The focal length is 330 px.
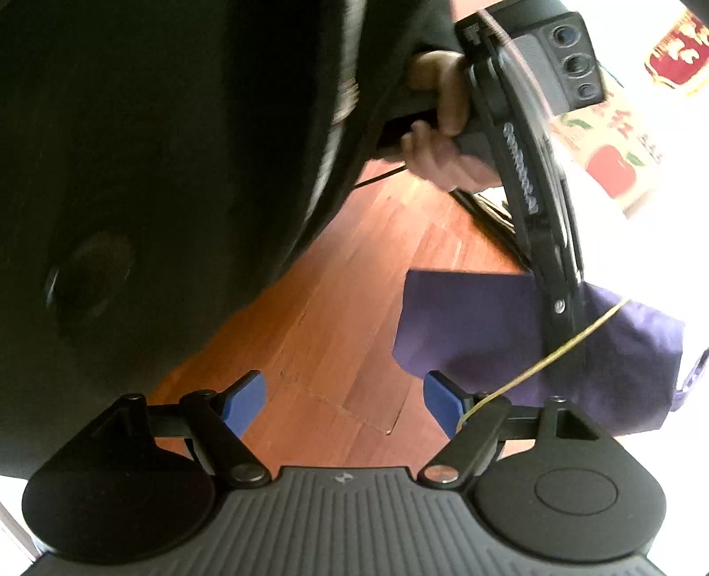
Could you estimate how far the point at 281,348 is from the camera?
0.386 meters

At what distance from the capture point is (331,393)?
1.208 ft

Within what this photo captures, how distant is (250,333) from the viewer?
15.24 inches

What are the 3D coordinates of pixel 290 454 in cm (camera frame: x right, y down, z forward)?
(-5.6, 16.6, 32.1)

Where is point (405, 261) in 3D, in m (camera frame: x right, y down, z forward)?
(0.094, -0.056, 0.483)

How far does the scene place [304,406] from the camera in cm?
35.4

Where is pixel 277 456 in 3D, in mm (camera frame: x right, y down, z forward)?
(-69, 167, 316)

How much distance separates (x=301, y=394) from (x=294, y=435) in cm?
4.9

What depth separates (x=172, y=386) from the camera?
1.063ft

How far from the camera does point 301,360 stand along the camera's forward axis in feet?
1.253

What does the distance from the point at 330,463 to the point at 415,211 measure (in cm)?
41.6

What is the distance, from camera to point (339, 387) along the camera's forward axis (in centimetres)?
37.4

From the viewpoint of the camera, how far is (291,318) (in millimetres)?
408

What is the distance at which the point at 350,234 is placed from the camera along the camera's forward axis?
487 mm

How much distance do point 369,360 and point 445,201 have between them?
349 mm
